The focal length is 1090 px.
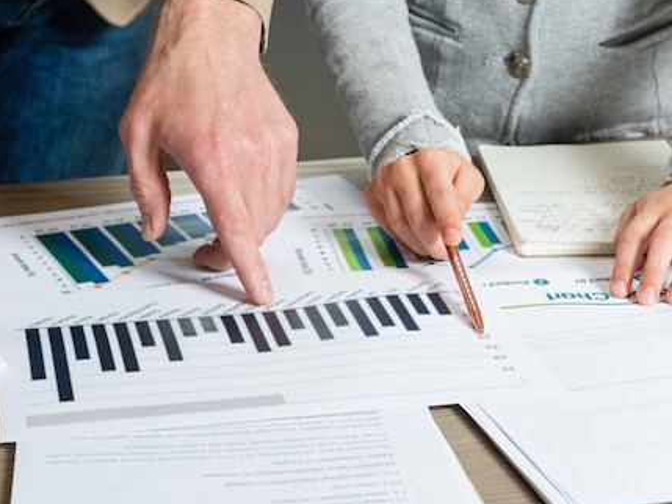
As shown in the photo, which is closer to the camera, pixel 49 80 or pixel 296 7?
pixel 49 80

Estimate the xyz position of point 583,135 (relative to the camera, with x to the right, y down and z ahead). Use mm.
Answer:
(302, -142, 1331)

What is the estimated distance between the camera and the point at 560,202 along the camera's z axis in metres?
1.04

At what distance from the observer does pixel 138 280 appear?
90 cm

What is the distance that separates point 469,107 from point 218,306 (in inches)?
22.9

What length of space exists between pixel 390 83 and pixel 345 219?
151 mm

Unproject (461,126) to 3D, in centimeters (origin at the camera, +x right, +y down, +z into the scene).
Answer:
(16, -16, 135)

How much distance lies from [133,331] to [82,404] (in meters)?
0.11

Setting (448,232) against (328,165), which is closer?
(448,232)

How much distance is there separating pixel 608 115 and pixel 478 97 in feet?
0.52

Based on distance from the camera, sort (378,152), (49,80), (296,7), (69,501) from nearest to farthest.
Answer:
(69,501), (378,152), (49,80), (296,7)

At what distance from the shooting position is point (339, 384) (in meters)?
0.73

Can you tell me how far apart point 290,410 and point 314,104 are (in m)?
1.97

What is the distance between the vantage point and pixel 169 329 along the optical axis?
811mm

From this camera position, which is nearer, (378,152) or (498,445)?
(498,445)

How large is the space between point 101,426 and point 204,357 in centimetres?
11

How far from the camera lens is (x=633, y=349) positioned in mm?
791

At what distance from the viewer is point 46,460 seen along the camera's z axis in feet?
2.14

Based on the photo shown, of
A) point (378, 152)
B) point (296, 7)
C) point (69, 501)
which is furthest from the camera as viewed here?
point (296, 7)

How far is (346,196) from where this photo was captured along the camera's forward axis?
3.65 ft

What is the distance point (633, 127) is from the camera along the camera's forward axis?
132 centimetres

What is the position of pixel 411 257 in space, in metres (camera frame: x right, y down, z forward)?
(0.07, 0.00, 0.96)

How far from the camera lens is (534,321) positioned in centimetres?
84
